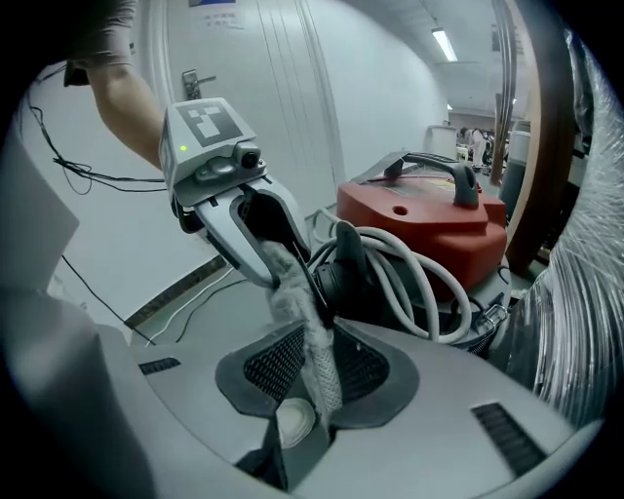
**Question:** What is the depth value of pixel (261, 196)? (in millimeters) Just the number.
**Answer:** 150

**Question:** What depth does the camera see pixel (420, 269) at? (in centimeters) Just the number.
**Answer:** 9.2

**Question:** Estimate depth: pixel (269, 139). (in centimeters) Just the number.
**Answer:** 73.5

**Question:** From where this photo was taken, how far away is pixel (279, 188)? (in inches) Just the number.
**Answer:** 6.5

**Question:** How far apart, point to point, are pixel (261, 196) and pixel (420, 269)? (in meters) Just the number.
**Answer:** 0.163

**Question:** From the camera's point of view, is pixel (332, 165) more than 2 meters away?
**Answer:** no

